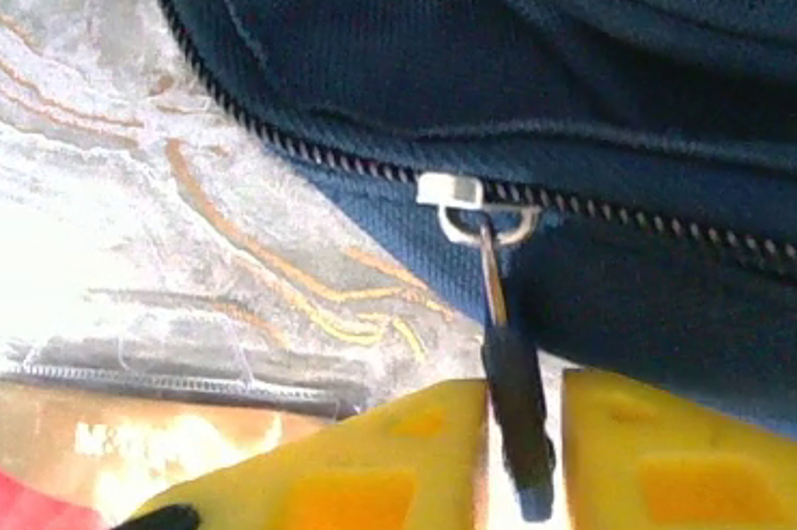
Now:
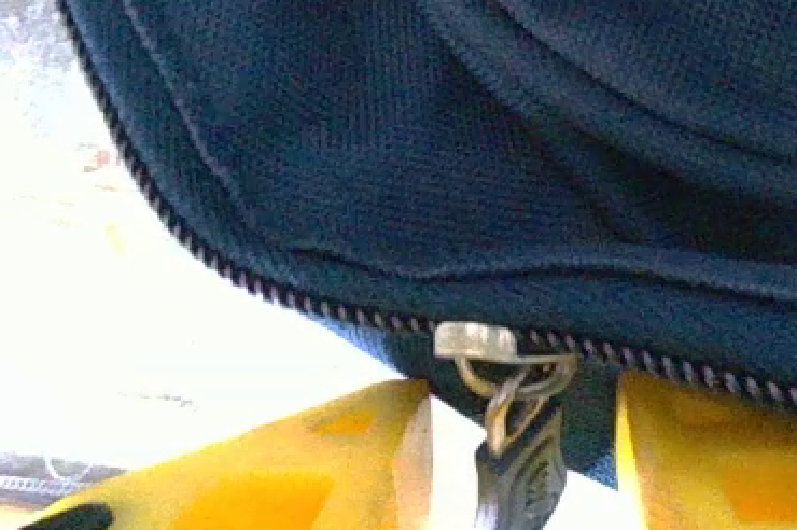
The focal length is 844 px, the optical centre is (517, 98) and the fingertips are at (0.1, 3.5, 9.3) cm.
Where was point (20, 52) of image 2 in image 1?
out of view
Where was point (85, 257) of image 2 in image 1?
[150, 172]
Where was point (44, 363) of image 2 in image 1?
[114, 268]
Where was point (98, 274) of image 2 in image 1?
[161, 188]
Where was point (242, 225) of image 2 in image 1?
[268, 88]
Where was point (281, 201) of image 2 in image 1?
[303, 71]
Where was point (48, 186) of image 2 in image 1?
[118, 108]
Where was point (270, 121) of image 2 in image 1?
[296, 6]
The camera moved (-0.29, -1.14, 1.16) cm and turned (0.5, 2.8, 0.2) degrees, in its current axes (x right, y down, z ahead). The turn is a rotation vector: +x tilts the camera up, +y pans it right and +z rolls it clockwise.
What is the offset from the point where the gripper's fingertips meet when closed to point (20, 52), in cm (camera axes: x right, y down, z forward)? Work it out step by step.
In image 1: out of view, so can't triangulate
Depth by eye ≈ 14.4 cm
Right of the camera = (x - centre x) · depth / focal length = (20 - 517) · 14.4 / 844 = -8.5 cm
Down from the camera = (y - centre y) · depth / focal length = (52 - 98) · 14.4 / 844 = -0.8 cm
From the fingertips = (right, down, depth) - fingertips = (-8.5, -0.8, 14.4) - (0.1, 3.5, 9.3) = (-8.6, -4.3, 5.1) cm
Would closing now pinch that exact spot? no
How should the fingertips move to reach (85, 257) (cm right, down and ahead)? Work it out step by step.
In image 1: (150, 172)
Lens distortion: small
Corrected for the turn = (150, 172) rotated by (-0.5, -2.8, -0.2) degrees = (100, 183)
Shift in y = 183 - 257 = -74 px
Pixels from centre = 183 - 98 = 85 px
Depth = (focal length · move down - pixels from centre · move ahead) / shift = (844 · (-1.14) - 85 · 1.16) / (-74) = (-962.16 - 98.6) / (-74) = -1060.76 / (-74) = 14.3 cm
Right of the camera = (x - centre x) · depth / focal length = (85 - 517) · 14.3 / 844 = -7.3 cm
Down from the camera = (y - centre y) · depth / focal length = (257 - 98) · 14.3 / 844 = 2.7 cm
From the fingertips = (right, down, depth) - fingertips = (-7.3, 2.7, 14.3) - (0.1, 3.5, 9.3) = (-7.4, -0.8, 5.0) cm
Would closing now pinch that exact spot? no
